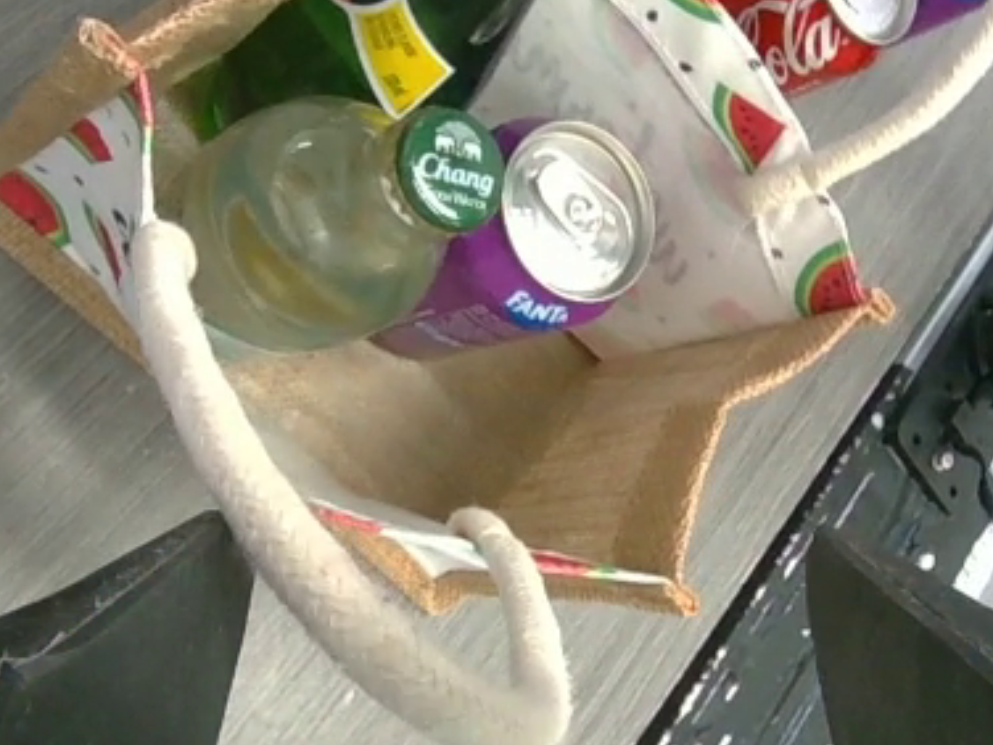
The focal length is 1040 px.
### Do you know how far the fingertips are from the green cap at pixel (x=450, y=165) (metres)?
0.100 metres

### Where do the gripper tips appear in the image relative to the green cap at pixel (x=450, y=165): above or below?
Below

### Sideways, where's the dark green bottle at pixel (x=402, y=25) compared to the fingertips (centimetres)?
Left: 3.4 centimetres

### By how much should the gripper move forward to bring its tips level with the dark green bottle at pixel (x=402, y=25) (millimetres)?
164 millimetres

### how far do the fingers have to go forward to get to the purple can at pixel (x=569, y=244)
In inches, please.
5.8 inches

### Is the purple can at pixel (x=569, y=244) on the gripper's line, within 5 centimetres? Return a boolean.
False

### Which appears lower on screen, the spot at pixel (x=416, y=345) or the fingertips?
The fingertips

